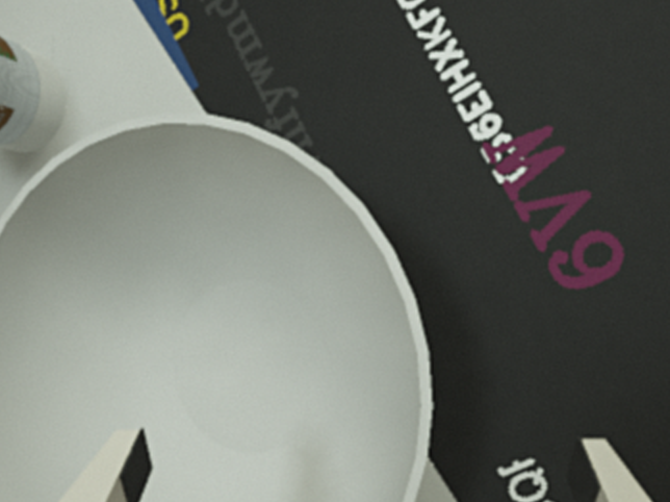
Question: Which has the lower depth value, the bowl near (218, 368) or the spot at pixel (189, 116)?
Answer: The spot at pixel (189, 116) is nearer the lens.

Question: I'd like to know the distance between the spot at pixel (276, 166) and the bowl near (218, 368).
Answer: Approximately 94 millimeters.

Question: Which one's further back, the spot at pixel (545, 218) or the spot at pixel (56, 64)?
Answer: The spot at pixel (56, 64) is farther.

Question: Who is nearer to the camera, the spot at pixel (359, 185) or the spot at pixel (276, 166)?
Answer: The closer one is the spot at pixel (276, 166).

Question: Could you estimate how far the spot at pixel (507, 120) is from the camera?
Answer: Its depth is about 226 millimeters.

